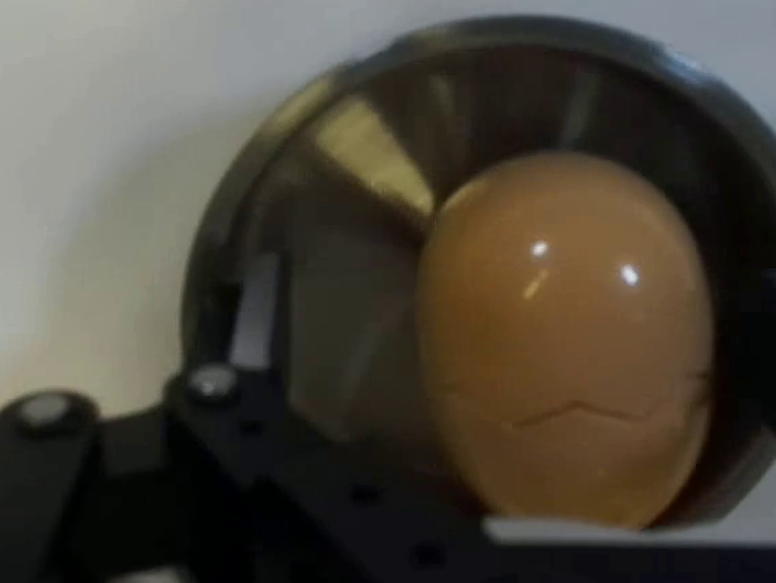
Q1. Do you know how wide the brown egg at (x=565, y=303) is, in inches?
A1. 1.8 in

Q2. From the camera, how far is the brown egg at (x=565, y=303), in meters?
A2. 0.148 m

